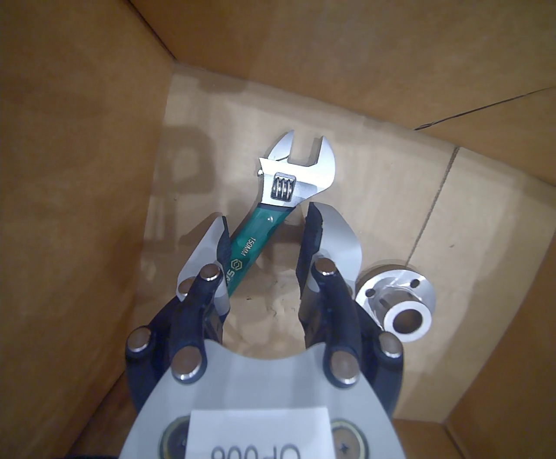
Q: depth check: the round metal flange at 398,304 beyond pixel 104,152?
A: yep
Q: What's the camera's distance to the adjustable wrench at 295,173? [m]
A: It's about 0.120 meters away.
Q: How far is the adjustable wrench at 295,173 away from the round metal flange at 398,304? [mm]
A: ~98 millimeters
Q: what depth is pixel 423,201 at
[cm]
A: 12.7 centimeters, roughly.
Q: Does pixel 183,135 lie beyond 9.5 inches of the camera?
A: nope
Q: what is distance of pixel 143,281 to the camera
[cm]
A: I'd estimate 14.0 centimeters.
